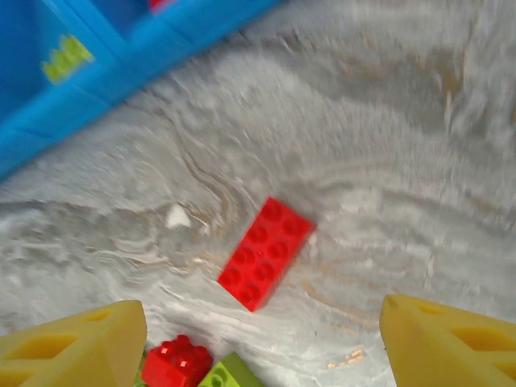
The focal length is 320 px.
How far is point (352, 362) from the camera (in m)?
0.18
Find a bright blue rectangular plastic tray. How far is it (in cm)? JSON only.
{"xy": [131, 43], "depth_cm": 20.5}
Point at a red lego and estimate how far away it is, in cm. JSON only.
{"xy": [276, 235], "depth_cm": 18.6}
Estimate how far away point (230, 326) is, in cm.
21.0
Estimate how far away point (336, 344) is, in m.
0.18
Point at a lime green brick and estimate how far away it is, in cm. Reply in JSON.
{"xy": [230, 372], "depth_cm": 18.6}
